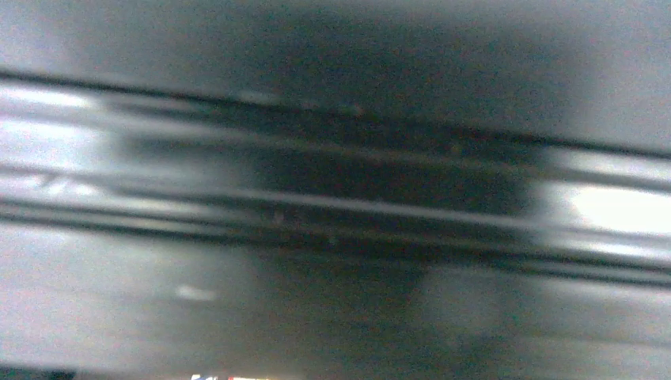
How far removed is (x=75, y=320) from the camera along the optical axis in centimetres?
5.2

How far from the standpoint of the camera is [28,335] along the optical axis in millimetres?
53

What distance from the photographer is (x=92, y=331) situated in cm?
5.3

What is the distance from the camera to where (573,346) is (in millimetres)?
55

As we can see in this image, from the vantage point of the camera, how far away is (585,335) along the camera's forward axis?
5.3cm

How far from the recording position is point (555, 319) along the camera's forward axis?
0.052 metres
